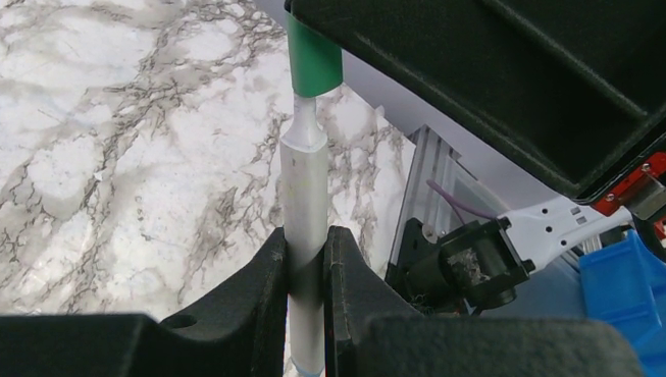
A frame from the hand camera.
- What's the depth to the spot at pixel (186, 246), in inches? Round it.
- Estimated at 15in.
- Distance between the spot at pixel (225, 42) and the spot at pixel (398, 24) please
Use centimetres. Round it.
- Close to 50cm.
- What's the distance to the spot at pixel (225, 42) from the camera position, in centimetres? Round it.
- Approximately 55cm.
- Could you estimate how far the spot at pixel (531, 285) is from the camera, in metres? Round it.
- Around 0.73m.
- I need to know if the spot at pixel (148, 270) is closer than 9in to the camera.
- no
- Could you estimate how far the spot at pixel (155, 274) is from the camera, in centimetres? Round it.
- The depth is 36cm.
